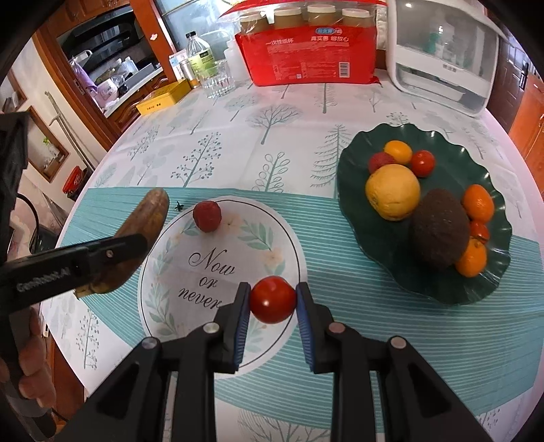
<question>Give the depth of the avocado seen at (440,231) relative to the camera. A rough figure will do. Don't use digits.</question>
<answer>Twelve centimetres.</answer>
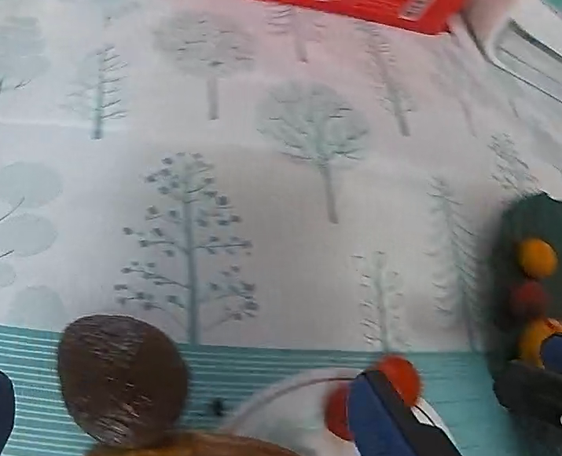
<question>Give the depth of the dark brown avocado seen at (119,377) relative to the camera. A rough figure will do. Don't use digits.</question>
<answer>Nineteen centimetres.</answer>
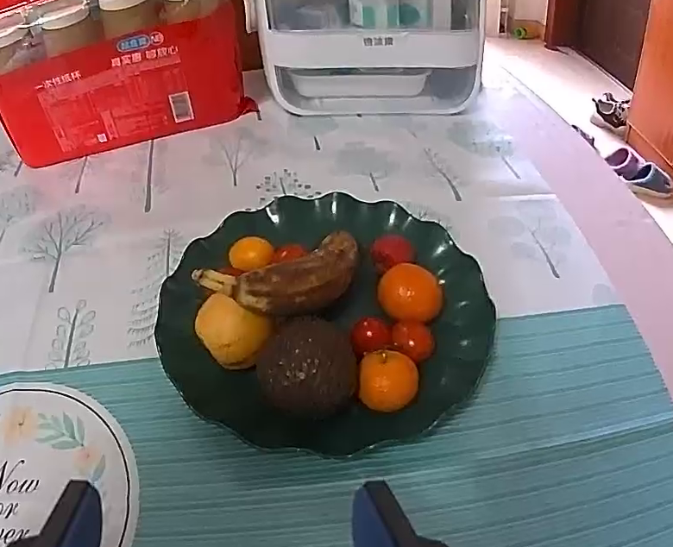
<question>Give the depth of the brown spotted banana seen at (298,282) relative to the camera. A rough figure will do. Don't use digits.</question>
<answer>Thirty-two centimetres.</answer>
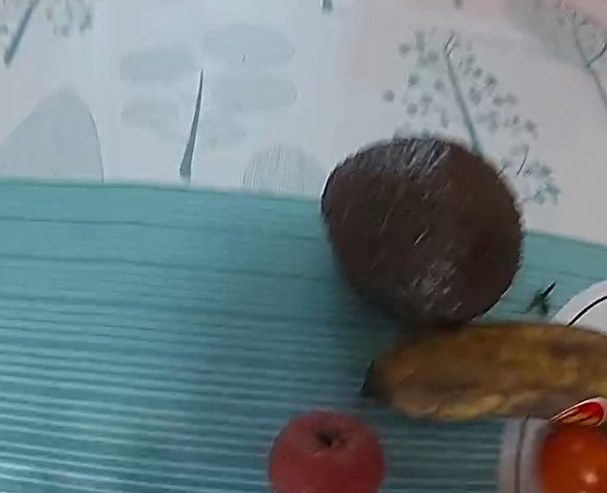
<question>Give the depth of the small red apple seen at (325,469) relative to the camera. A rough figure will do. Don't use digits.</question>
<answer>Fourteen centimetres.</answer>
